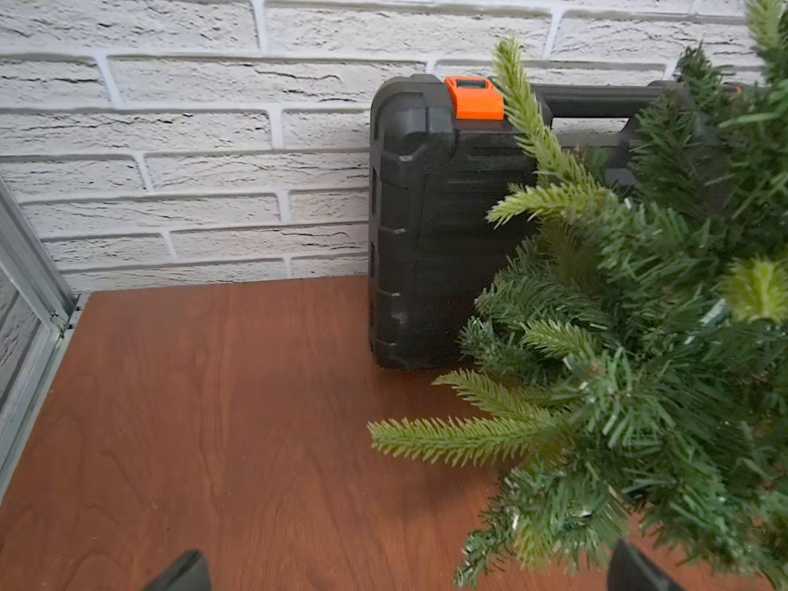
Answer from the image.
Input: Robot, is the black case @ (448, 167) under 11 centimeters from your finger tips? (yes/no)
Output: No
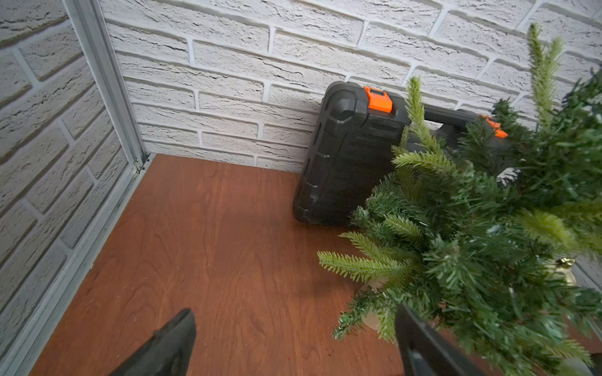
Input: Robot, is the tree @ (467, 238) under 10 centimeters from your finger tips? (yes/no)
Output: No
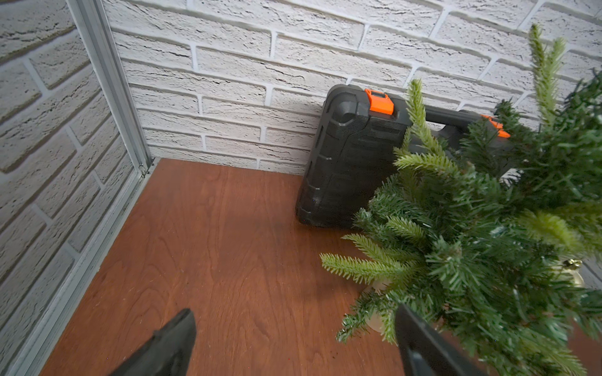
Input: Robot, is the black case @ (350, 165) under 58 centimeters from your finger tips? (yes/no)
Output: Yes
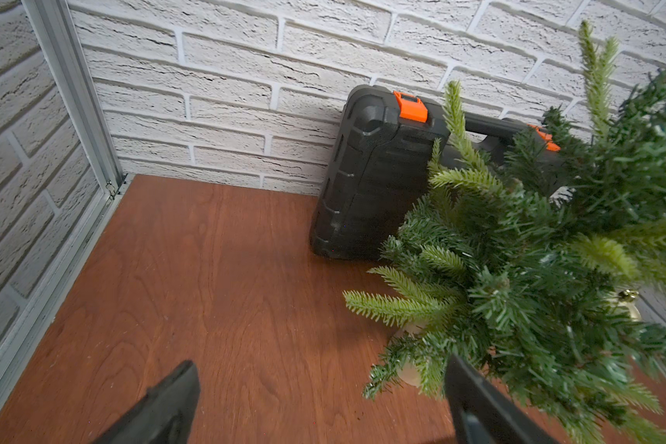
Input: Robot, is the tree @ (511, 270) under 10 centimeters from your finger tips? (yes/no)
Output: No
